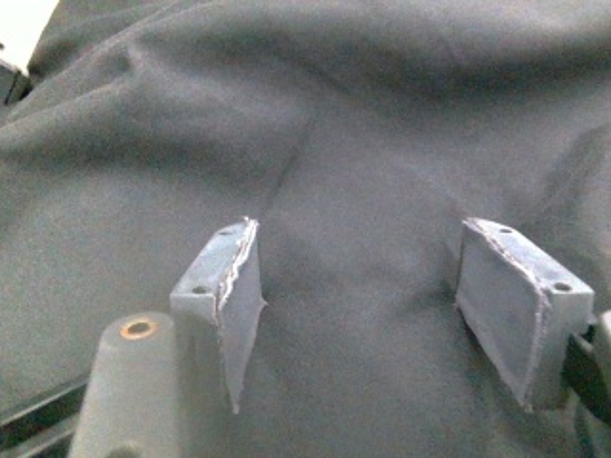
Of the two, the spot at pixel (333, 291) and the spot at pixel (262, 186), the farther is the spot at pixel (262, 186).
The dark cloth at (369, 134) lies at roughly 166 millimetres from the camera.
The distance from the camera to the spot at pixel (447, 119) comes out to 165 millimetres.
